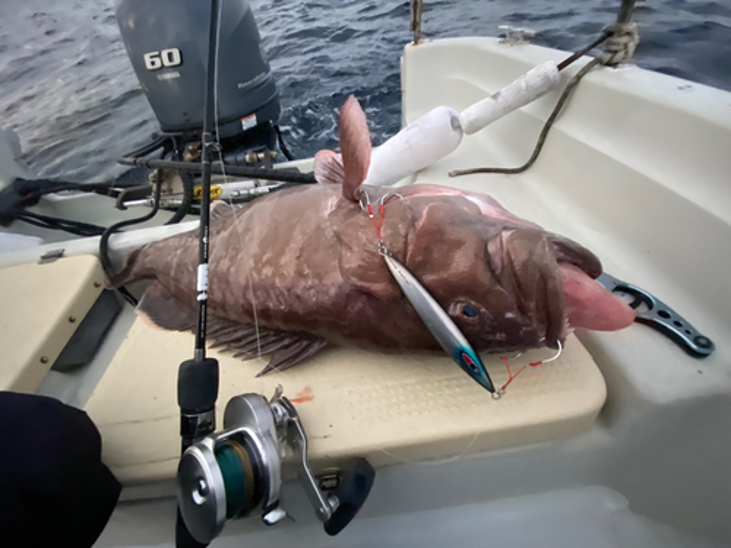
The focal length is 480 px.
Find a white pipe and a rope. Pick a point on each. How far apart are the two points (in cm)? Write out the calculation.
White pipe: pixel (452, 127), depth ≈ 101.2 cm
Rope: pixel (610, 57), depth ≈ 95.1 cm
Gap across the image ≈ 32.2 cm
Depth gap = 101.2 - 95.1 = 6.1 cm
Distance = √(gap across the image² + depth gap²) = √(32.2² + 6.1²) = 32.8 cm
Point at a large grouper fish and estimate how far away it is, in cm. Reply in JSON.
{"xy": [350, 285], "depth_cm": 62.0}
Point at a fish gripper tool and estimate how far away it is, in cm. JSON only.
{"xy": [661, 317], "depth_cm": 66.0}
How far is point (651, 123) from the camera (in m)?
0.806
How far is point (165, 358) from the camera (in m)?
0.737
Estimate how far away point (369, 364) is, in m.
0.677
